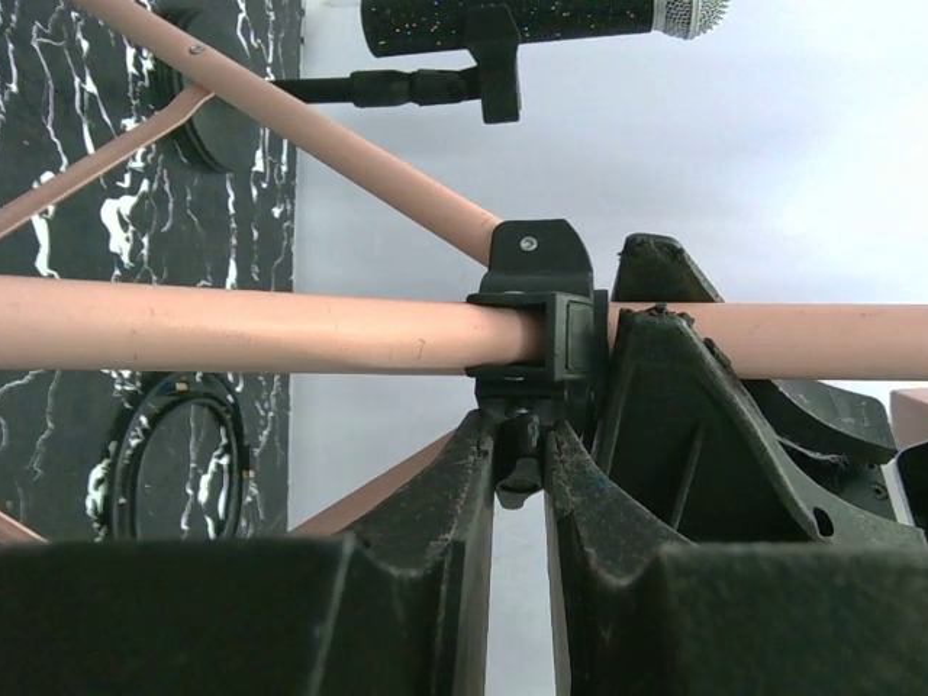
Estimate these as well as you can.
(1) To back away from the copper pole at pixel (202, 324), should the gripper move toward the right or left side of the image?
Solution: right
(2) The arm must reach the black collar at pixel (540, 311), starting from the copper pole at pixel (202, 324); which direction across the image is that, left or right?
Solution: right
